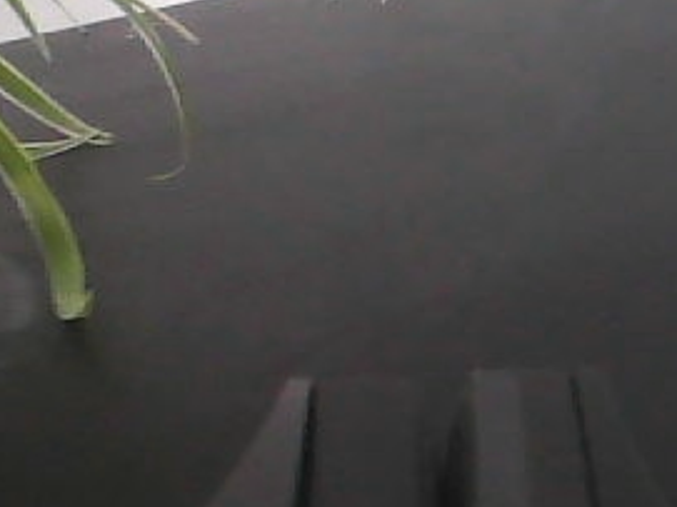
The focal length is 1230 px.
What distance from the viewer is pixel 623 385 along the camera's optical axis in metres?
0.380

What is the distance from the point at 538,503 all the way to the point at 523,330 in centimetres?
32.5

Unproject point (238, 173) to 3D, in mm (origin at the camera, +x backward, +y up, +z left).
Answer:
(-573, 37, 46)

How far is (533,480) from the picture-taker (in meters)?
0.099

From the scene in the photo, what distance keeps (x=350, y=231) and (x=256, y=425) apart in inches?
4.72

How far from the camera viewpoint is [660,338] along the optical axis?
0.397 meters

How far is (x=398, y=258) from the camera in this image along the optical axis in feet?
1.562

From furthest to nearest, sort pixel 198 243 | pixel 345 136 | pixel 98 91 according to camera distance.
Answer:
pixel 98 91, pixel 345 136, pixel 198 243

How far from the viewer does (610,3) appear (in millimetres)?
661

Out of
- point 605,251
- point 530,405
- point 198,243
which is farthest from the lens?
point 198,243

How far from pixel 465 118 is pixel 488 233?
112 millimetres

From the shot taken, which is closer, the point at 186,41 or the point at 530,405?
the point at 530,405

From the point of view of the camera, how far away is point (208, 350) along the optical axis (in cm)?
44.9

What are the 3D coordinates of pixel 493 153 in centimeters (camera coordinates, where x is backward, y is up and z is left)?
(-53.6, 4.4, -6.8)

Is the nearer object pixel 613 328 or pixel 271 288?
pixel 613 328

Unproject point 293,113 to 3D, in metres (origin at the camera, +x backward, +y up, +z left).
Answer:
(-0.619, 0.070, 0.022)

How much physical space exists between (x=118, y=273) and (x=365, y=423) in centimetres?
41.3

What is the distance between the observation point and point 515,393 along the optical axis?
110mm

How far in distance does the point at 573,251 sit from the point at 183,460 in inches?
6.26

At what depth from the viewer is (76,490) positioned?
39.8 centimetres

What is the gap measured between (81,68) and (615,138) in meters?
0.355

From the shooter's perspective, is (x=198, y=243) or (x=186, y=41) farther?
(x=186, y=41)

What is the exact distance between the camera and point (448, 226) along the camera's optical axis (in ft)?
1.605
